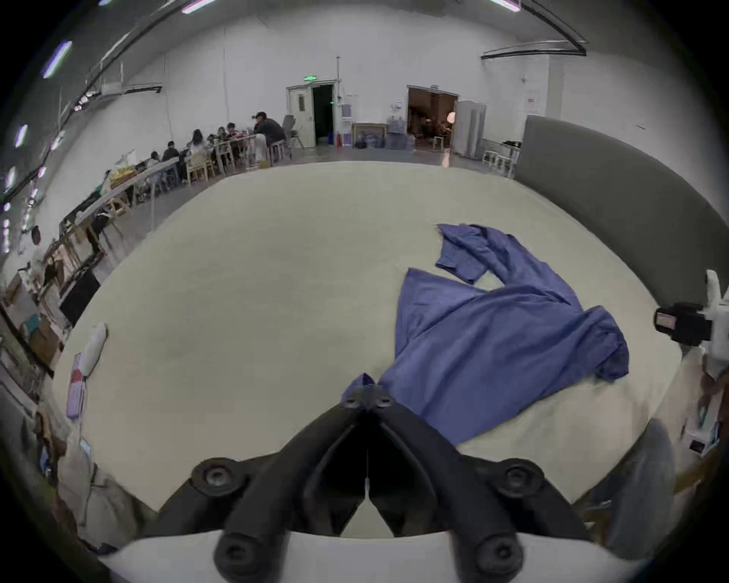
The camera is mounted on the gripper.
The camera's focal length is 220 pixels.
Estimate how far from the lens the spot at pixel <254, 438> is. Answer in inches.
8.3 inches
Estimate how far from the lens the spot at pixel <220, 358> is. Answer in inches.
11.4 inches
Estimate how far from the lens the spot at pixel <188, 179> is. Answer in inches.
149.8 inches
